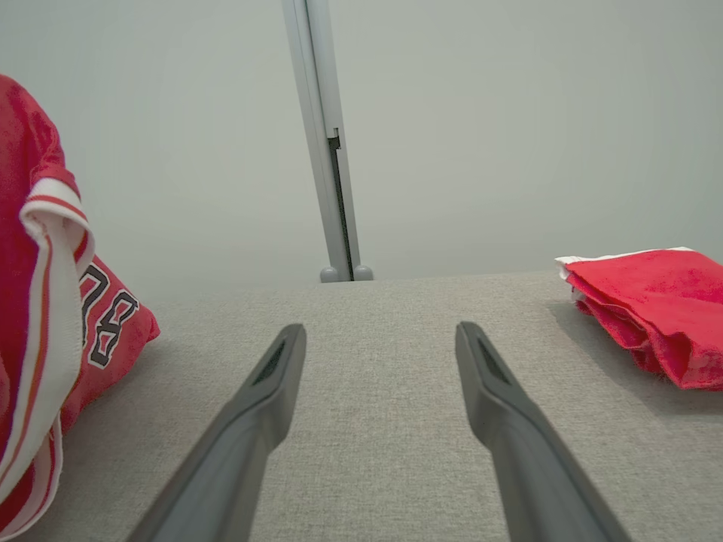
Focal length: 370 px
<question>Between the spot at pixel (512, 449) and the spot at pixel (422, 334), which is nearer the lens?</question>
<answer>The spot at pixel (512, 449)</answer>
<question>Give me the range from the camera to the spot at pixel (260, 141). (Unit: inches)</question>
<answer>27.2 inches</answer>
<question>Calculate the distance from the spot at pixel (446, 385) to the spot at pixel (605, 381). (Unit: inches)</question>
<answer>4.2 inches</answer>
